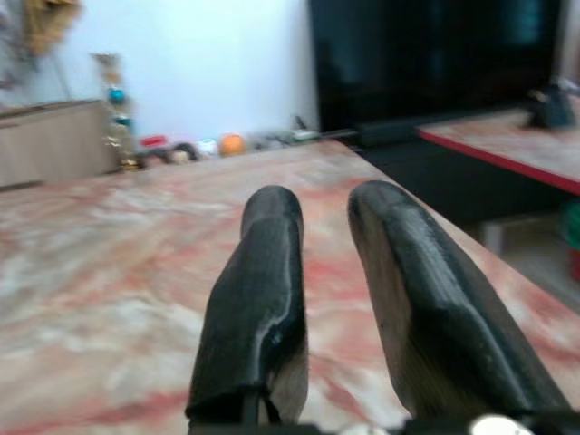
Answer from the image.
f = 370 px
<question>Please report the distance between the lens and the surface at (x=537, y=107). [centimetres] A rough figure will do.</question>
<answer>About 77 cm</answer>
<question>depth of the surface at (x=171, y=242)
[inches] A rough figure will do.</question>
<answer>About 19 in</answer>
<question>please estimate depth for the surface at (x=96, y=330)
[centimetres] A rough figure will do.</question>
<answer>About 32 cm</answer>
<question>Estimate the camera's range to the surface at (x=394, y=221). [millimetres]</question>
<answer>About 72 mm</answer>
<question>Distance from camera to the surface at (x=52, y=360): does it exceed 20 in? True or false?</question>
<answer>False</answer>
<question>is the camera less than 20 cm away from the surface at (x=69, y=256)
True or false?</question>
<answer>False</answer>
